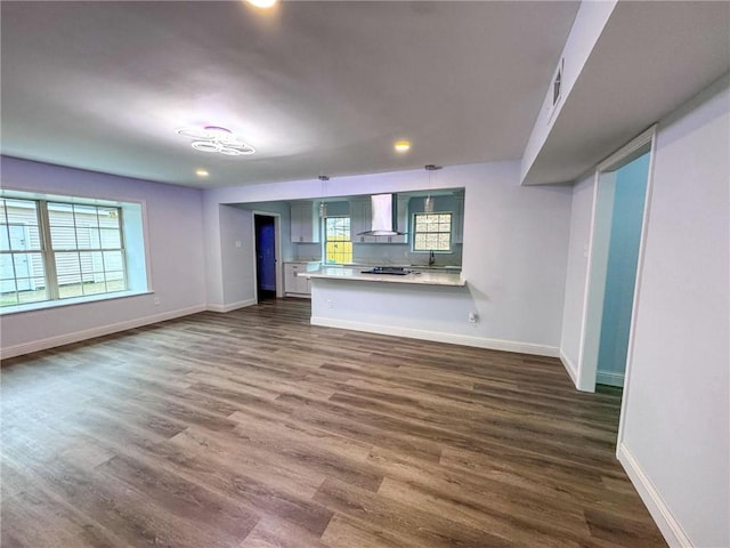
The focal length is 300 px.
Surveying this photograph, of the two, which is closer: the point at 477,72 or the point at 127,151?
the point at 477,72

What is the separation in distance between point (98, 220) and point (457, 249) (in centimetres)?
635

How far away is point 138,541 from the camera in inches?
54.9

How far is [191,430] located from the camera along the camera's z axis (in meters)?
2.21

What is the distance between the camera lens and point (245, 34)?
138cm

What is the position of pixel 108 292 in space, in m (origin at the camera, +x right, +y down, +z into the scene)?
(-4.09, 0.30, 4.73)

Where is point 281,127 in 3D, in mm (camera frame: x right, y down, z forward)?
(-711, -1244, 2514)

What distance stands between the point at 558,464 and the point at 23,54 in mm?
3825

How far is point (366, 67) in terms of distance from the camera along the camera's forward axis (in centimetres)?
165

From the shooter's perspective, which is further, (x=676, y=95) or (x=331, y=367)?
(x=331, y=367)

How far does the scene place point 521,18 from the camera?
4.15ft

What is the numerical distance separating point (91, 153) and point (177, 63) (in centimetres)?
260

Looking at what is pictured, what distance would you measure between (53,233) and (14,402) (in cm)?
257

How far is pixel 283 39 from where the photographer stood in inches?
55.5

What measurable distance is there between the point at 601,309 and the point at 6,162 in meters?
6.51

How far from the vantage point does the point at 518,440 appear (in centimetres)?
211

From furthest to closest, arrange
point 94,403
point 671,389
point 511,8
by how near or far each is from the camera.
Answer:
point 94,403 > point 671,389 > point 511,8

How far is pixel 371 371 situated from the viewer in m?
3.19

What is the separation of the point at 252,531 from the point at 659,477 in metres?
2.06

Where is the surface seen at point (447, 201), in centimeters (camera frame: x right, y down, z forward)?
(174, -152, 623)

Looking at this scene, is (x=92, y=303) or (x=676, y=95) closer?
(x=676, y=95)

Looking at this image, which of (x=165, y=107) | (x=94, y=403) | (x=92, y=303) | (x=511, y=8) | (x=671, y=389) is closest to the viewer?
(x=511, y=8)

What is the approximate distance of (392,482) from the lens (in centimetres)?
175
